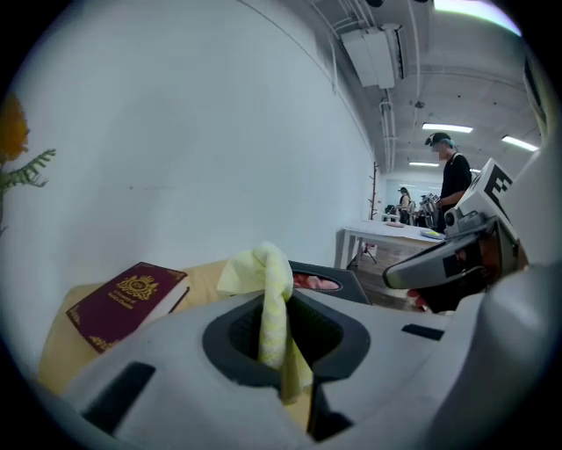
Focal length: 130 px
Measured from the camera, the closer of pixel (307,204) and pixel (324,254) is pixel (307,204).
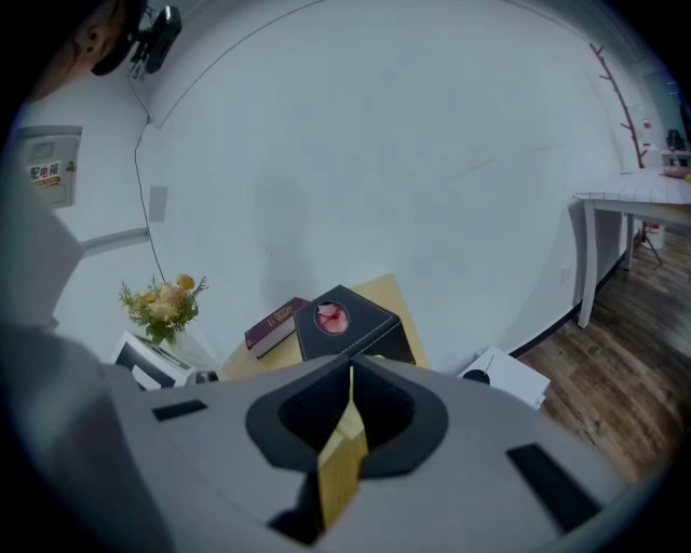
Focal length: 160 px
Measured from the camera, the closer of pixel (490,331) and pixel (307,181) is pixel (307,181).
